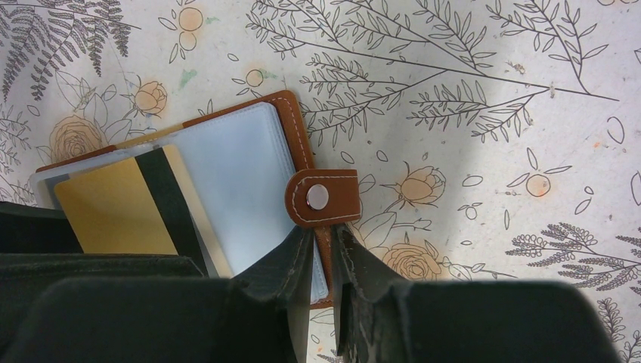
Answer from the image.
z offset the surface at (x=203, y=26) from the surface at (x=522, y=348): 4.9 inches
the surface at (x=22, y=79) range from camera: 7.1 inches
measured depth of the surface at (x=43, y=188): 6.7 inches
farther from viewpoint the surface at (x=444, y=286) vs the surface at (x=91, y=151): The surface at (x=91, y=151)
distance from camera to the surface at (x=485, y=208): 5.5 inches
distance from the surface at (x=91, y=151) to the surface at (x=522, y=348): 8.3 inches
